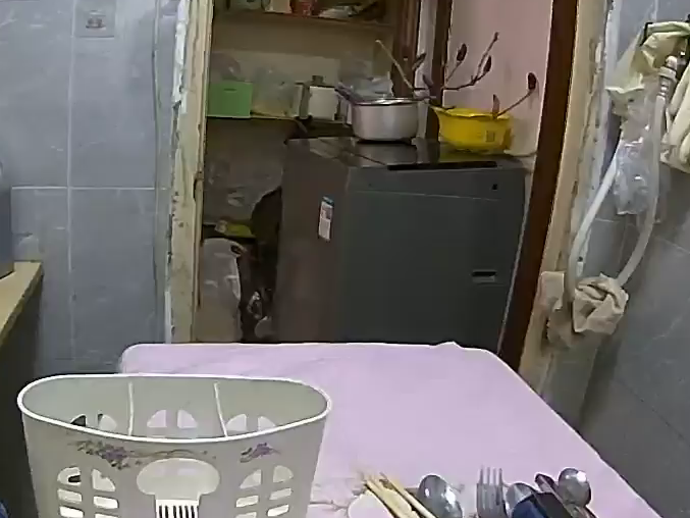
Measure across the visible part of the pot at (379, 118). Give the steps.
Physical size ≈ 21.3 cm
Edges: (344, 112), (420, 123)
Size in the image = √((420 - 344)² + (123 - 112)²) = 77 px
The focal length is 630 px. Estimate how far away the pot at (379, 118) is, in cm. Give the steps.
Distance = focal length × physical size / size in the image = 630 × 21.3 / 77 = 174.3 cm
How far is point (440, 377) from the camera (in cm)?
70.7
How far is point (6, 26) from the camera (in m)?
0.814
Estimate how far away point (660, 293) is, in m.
0.973
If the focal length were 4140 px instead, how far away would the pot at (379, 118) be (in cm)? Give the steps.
Distance = focal length × physical size / size in the image = 4140 × 21.3 / 77 = 1145.2 cm
